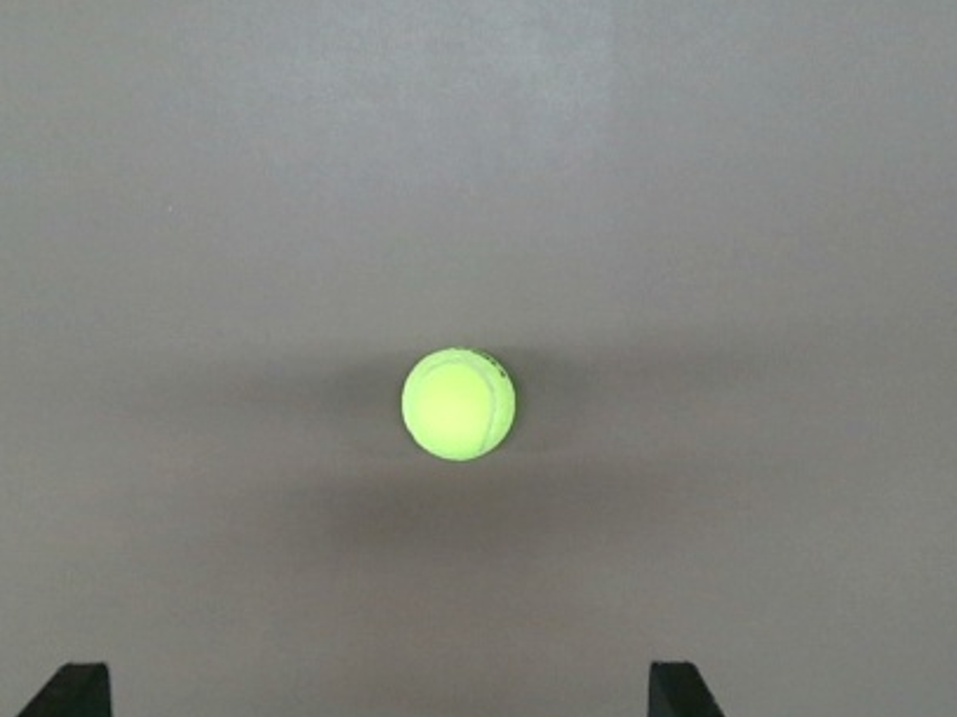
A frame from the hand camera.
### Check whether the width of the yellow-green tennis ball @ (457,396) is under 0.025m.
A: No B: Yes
A

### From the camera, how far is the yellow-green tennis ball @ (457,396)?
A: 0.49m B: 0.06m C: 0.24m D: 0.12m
A

